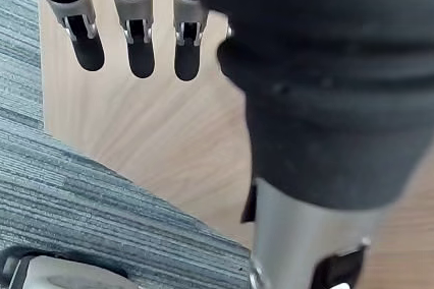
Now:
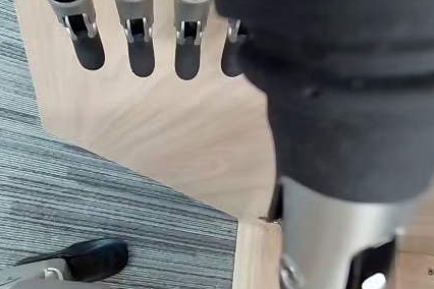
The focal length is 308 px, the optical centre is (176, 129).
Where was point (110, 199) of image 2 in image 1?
[108, 217]
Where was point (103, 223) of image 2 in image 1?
[97, 244]
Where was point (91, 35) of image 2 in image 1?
on the gripper
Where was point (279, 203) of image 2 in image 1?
on the gripper
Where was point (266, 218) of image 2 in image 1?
hidden
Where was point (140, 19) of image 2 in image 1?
on the gripper
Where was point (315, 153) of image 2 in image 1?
on the gripper
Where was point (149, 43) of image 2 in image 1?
on the gripper
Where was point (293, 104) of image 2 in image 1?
on the gripper
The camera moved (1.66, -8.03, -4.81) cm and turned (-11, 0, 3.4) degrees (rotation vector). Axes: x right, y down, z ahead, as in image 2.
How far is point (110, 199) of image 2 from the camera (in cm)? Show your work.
Same point in image 1: (108, 217)
Lens distortion: small
Corrected for the turn = (108, 217) rotated by (11, 0, -3.4) degrees = (114, 159)
Shift in y = 159 - 199 = -40 px
Pixels from centre = 159 - 129 = 30 px
Depth = (focal length · move down - pixels from centre · move ahead) / shift = (308 · (-8.03) - 30 · (-4.81)) / (-40) = (-2473.24 - (-144.3)) / (-40) = -2328.94 / (-40) = 58.2 cm
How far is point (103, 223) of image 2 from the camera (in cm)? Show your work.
Same point in image 1: (97, 244)
Lens distortion: small
Corrected for the turn = (97, 244) rotated by (11, 0, -3.4) degrees = (106, 185)
Shift in y = 185 - 223 = -38 px
Pixels from centre = 185 - 129 = 56 px
Depth = (focal length · move down - pixels from centre · move ahead) / shift = (308 · (-8.03) - 56 · (-4.81)) / (-38) = (-2473.24 - (-269.36)) / (-38) = -2203.88 / (-38) = 58.0 cm
